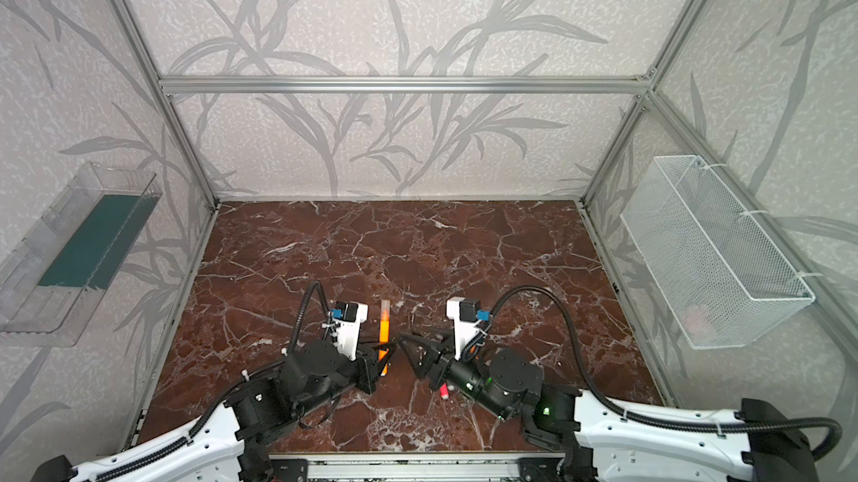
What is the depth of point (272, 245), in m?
1.13
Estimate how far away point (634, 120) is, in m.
1.03
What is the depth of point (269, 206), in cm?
123.4
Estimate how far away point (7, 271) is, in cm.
60.0
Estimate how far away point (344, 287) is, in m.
1.03
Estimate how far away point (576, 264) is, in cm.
108.8
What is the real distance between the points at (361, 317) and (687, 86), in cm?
88.9
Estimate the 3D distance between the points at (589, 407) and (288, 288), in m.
0.73
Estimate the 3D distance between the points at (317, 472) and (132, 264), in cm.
61.2
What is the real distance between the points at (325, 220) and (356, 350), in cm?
61.2
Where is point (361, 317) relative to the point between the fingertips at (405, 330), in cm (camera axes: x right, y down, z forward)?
-7.5, -2.8, -3.1
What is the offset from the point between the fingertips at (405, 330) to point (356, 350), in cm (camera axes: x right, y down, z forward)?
-8.3, 2.1, -4.8
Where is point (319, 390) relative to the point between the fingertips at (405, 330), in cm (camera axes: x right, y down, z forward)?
-13.0, 5.6, -12.3
